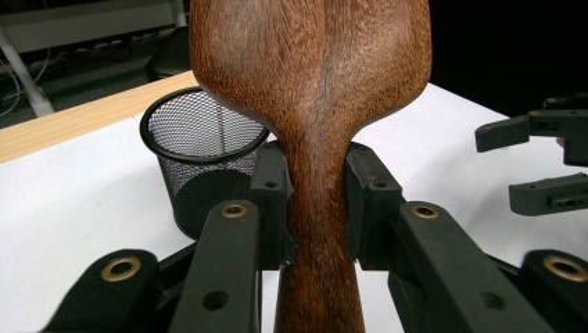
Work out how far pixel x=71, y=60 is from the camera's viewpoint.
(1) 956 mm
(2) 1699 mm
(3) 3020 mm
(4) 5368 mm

2

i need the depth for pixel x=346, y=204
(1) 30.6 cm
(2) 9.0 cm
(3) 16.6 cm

2

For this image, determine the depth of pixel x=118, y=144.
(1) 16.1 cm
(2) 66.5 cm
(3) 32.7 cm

3

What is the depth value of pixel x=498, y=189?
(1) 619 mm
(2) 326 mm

2

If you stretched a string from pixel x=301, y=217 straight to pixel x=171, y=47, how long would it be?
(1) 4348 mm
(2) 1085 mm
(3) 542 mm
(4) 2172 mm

2

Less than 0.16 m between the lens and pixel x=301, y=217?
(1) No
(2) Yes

2

